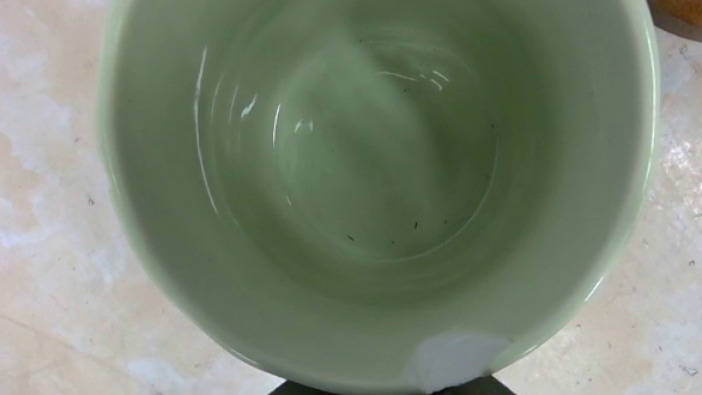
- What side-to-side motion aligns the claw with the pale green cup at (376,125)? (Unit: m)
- left: 0.006 meters
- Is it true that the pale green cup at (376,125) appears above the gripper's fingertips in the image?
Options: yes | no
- yes
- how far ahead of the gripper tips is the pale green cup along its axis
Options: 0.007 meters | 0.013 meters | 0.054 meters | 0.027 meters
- 0.054 meters
